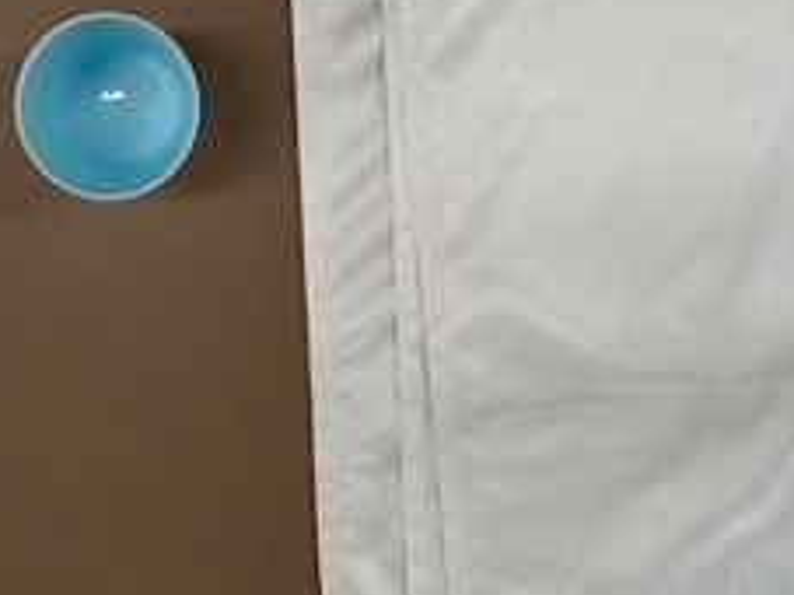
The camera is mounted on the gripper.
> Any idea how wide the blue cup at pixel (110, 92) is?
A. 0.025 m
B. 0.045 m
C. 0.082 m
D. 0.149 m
C
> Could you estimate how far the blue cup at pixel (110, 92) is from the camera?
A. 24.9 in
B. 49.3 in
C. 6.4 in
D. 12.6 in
A
